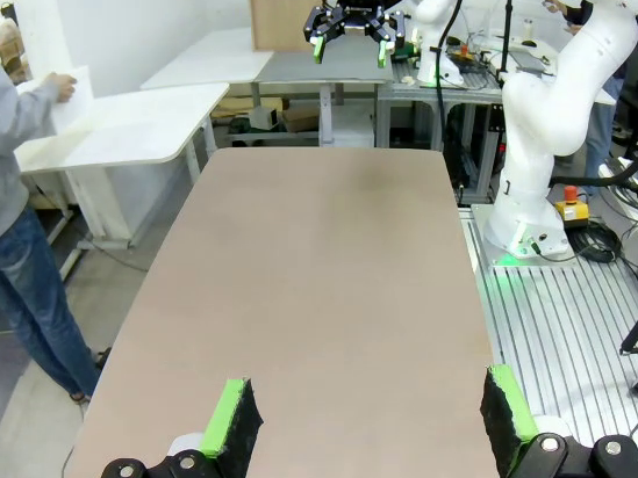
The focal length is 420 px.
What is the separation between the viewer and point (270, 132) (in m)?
3.083

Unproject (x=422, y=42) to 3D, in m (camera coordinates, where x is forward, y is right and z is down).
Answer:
(1.862, 0.498, -0.965)

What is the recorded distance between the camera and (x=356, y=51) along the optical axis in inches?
84.26

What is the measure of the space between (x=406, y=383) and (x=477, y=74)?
6.550ft

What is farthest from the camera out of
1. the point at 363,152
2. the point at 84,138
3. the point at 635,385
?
the point at 84,138

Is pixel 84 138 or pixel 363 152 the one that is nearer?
pixel 363 152

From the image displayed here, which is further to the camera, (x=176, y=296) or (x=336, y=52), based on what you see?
(x=336, y=52)

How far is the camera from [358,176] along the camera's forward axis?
97.5cm

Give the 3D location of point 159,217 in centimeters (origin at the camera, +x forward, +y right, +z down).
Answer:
(246.9, -98.0, -13.8)

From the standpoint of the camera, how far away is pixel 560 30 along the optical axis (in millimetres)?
2826

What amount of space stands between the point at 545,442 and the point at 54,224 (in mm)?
2977

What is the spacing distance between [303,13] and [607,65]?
6.003 feet

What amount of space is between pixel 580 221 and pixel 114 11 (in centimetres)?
237.6

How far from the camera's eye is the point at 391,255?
2.505 ft

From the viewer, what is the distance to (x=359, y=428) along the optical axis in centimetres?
51.2

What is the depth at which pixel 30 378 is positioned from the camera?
1.592 metres

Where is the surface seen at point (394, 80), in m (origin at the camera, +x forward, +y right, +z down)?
(1.947, 0.366, -0.781)

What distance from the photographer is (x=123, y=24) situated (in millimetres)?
2009

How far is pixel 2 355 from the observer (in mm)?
1687

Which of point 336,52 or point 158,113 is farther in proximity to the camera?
point 336,52

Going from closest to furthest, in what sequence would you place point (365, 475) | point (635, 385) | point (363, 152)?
1. point (365, 475)
2. point (635, 385)
3. point (363, 152)

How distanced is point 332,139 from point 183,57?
1.087m

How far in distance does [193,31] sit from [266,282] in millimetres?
3017
